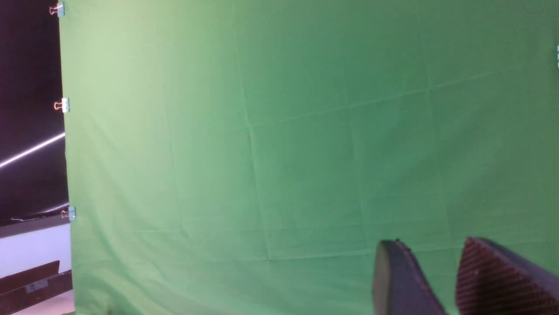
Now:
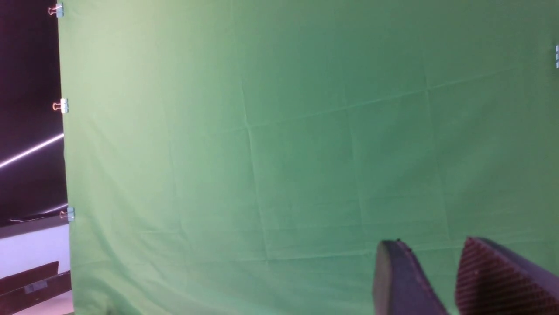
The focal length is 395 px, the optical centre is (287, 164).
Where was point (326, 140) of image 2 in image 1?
[328, 140]
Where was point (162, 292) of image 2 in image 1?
[163, 291]
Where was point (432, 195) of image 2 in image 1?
[433, 195]
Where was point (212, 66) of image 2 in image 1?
[213, 66]
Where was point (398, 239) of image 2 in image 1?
[397, 240]
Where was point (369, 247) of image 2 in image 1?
[370, 247]
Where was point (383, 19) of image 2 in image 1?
[385, 18]
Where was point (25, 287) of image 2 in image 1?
[26, 286]
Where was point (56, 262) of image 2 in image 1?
[57, 261]
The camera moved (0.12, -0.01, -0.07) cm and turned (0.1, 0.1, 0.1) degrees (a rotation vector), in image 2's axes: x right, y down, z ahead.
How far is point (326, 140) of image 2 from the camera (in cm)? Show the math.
In image 1: (328, 140)
Lens distortion: small
Without the rotation = (328, 140) rotated by (-0.1, -0.1, -0.1) degrees = (327, 141)
Shift in x = 327 − 326 = 1 px, too small to triangulate
Depth ≈ 70.8 cm
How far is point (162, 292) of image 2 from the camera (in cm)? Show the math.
In image 1: (163, 291)
Lens distortion: small
Without the rotation = (163, 291) rotated by (-0.1, -0.1, -0.1) degrees = (162, 292)
Shift in x = 162 − 162 = 0 px, too small to triangulate
Depth ≈ 83.9 cm
